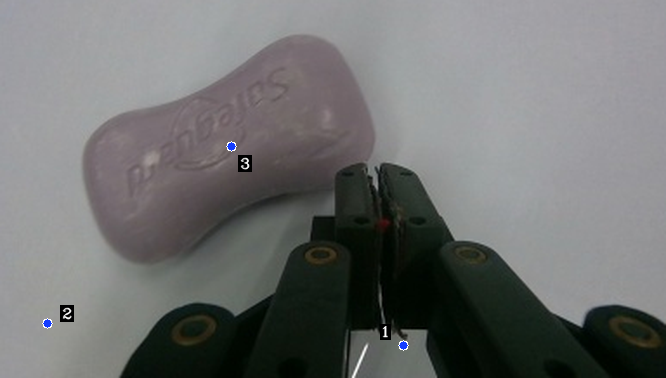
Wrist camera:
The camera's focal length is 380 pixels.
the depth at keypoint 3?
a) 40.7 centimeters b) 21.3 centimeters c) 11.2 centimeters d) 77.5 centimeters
c
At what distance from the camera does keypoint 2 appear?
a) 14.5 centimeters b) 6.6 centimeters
a
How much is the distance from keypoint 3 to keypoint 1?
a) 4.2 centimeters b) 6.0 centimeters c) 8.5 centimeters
c
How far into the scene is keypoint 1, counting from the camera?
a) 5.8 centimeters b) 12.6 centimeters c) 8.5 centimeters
b
